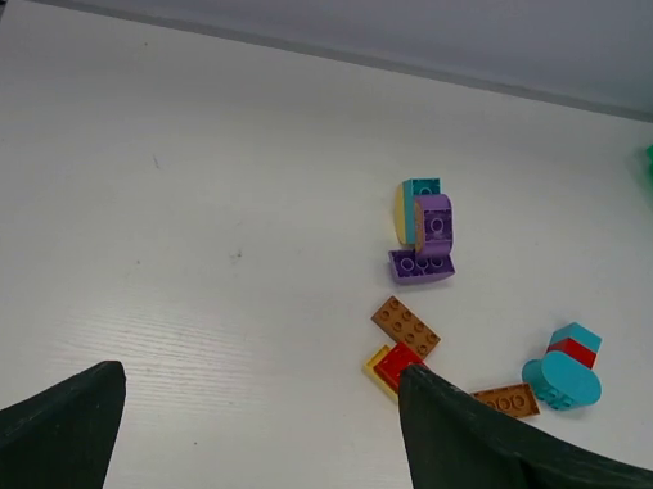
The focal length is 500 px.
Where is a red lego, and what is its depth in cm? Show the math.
Pixel: (386, 371)
Endpoints: (383, 380), (413, 350)
Size in pixels = sqrt((413 - 383)^2 + (380 - 350)^2) = 42 px
Real size: about 3.9 cm
Distance = focal length * real size / size in pixels = 500 * 3.9 / 42 = 46.4 cm
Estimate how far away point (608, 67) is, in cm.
62.1
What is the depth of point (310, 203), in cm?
52.4
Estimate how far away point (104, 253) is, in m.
0.468
